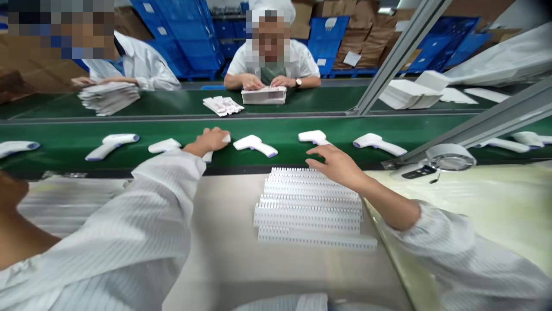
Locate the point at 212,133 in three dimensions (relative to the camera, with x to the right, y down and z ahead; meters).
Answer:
(-0.207, -0.078, 0.412)

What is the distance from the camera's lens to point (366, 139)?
459 millimetres

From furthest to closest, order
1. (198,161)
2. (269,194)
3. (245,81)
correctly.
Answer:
(245,81) → (269,194) → (198,161)

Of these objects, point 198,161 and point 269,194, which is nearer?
point 198,161

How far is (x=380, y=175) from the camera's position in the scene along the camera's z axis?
0.370 m

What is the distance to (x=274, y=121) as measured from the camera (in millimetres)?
609

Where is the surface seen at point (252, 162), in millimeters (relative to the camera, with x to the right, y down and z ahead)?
(-88, 42, 431)

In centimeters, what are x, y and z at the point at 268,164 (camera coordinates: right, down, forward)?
(-3.7, 4.7, 41.7)

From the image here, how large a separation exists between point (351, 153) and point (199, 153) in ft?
1.642

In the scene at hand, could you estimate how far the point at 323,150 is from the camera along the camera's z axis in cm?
29.4

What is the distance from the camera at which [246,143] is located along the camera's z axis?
45.0 cm

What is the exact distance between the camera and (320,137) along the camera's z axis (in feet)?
1.529

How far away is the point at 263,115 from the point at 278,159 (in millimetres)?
321

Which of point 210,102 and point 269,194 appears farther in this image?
point 210,102

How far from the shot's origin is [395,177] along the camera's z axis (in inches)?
14.24

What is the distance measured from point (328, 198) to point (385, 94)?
0.715 metres

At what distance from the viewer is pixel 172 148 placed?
1.458 feet

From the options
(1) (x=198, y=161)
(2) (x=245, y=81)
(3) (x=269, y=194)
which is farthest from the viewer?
(2) (x=245, y=81)

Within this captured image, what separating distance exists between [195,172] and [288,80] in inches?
27.27

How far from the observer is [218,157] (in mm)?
464

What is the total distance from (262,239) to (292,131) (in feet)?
1.627

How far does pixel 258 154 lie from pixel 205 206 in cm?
23.2
